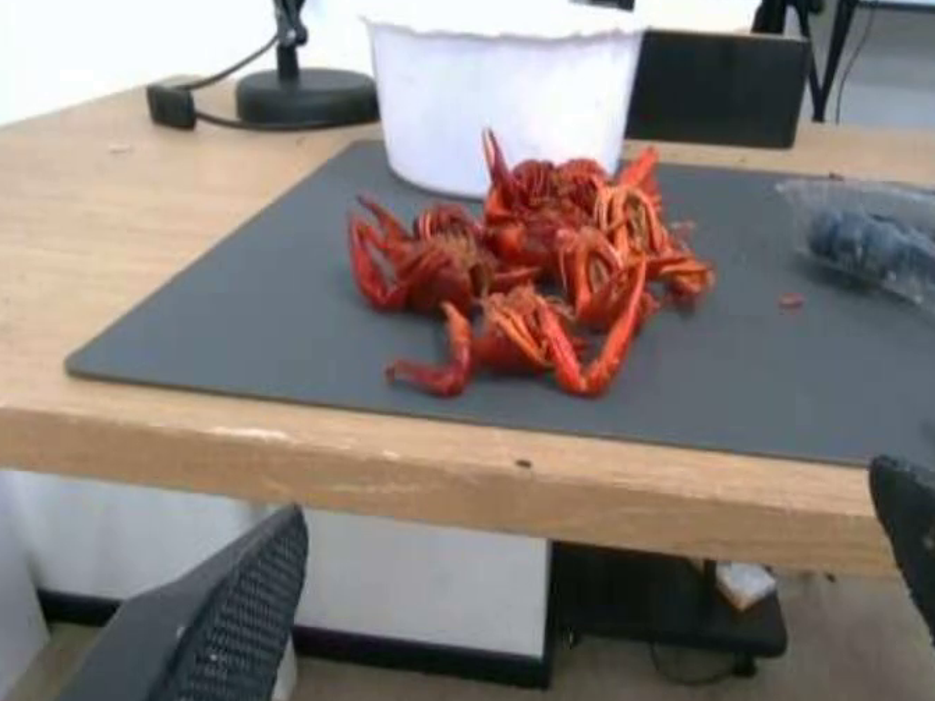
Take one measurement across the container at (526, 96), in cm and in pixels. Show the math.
Real size ~ 18.7 cm
Edges: (381, 110), (632, 86)
Size in pixels = sqrt((632 - 381)**2 + (110 - 86)**2) = 252 px
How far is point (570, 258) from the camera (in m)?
0.34
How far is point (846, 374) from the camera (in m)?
0.31
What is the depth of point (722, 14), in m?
0.68
